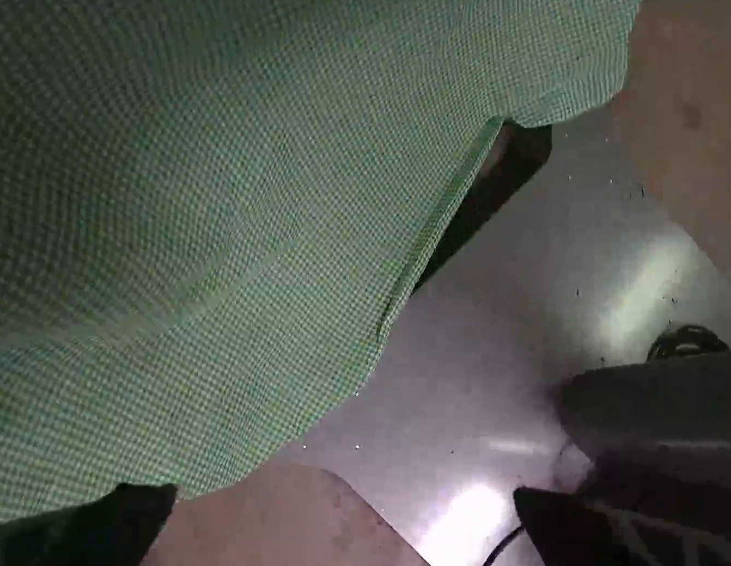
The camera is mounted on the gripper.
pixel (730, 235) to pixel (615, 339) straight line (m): 0.366
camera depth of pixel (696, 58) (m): 0.898
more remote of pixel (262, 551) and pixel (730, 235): pixel (730, 235)
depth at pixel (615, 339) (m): 0.646
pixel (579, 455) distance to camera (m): 0.607
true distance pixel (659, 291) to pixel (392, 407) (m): 0.381
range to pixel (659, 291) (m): 0.670
